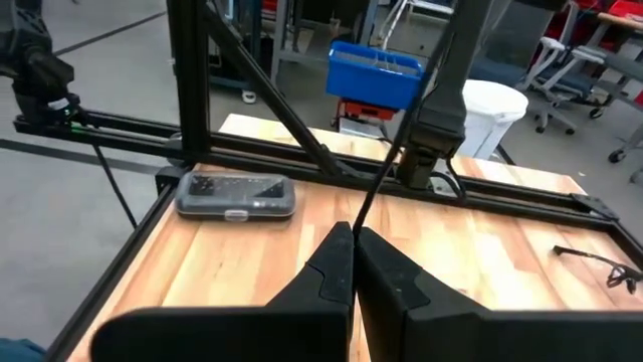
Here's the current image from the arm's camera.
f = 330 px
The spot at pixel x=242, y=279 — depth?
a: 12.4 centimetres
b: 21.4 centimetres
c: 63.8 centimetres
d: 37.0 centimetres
d
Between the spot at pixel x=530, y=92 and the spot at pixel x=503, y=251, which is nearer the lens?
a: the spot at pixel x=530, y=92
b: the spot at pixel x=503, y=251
b
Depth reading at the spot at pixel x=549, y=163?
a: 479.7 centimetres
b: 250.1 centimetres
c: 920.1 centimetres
b
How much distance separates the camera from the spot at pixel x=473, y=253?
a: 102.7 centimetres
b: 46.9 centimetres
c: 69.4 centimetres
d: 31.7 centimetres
b
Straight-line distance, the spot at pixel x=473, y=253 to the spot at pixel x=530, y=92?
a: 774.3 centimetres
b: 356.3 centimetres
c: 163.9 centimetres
b
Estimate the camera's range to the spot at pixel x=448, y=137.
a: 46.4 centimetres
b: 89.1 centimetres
a
